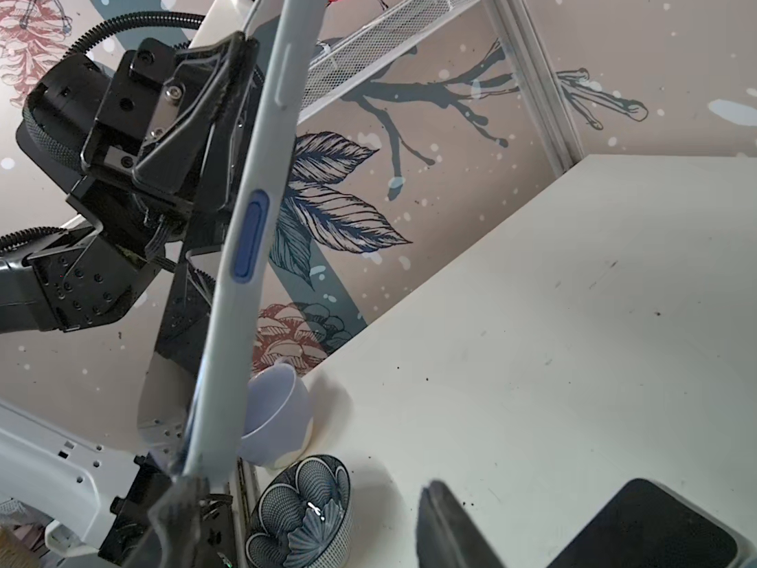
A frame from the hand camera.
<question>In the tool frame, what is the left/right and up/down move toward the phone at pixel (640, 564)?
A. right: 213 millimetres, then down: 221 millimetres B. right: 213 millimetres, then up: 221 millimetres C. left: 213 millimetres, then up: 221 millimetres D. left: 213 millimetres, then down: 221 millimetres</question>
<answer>A. right: 213 millimetres, then down: 221 millimetres</answer>
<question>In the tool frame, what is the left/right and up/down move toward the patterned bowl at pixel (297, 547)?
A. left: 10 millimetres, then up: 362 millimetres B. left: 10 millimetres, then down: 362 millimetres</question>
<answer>B. left: 10 millimetres, then down: 362 millimetres</answer>
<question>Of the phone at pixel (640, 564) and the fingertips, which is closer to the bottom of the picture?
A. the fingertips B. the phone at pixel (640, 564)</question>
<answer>B. the phone at pixel (640, 564)</answer>
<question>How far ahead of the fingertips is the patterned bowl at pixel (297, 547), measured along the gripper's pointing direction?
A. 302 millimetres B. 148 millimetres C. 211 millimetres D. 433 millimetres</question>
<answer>C. 211 millimetres</answer>
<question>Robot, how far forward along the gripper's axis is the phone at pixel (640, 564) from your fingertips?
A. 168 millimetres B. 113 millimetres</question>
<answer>B. 113 millimetres</answer>
